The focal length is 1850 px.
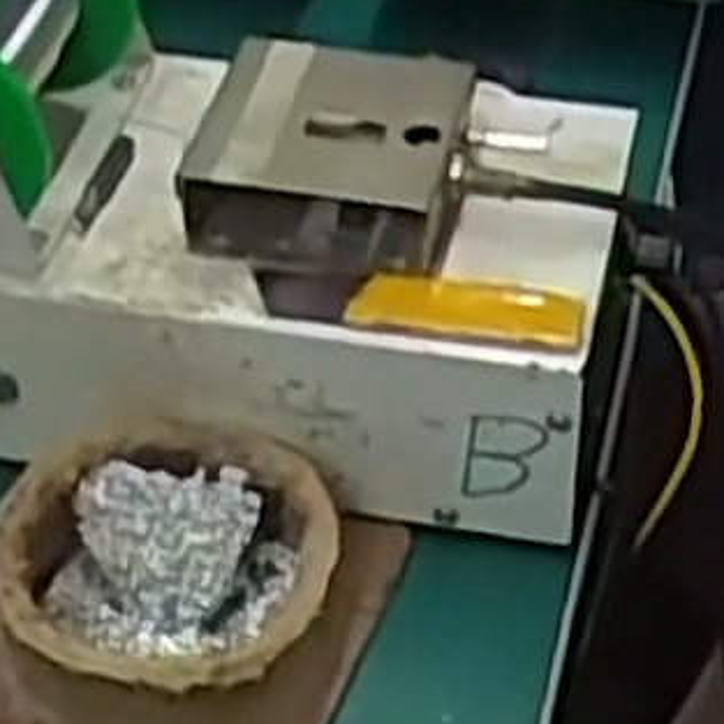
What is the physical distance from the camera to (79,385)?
48.6 centimetres

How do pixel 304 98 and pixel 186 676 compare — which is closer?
pixel 186 676

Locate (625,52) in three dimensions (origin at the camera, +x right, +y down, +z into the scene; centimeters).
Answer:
(9.3, -11.0, 64.9)

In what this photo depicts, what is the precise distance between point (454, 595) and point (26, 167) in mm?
161

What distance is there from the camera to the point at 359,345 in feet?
1.496

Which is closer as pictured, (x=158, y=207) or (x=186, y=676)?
(x=186, y=676)

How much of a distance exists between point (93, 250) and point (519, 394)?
0.381ft

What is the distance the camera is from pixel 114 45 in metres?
0.516

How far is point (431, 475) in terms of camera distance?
1.575ft

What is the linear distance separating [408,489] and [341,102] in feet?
0.344

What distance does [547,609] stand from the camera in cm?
50.1

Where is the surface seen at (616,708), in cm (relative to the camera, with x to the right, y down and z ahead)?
(15.6, 21.3, 113.6)

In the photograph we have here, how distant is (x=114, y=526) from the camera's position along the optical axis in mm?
471

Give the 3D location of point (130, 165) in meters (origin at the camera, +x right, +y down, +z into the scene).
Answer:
(-0.064, -0.054, 0.511)

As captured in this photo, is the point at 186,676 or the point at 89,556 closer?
the point at 186,676

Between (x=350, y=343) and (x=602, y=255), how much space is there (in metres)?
0.071

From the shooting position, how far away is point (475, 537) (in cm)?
49.2

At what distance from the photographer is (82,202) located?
1.588ft

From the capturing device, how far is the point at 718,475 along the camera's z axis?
40.15 inches

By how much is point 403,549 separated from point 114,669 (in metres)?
0.099
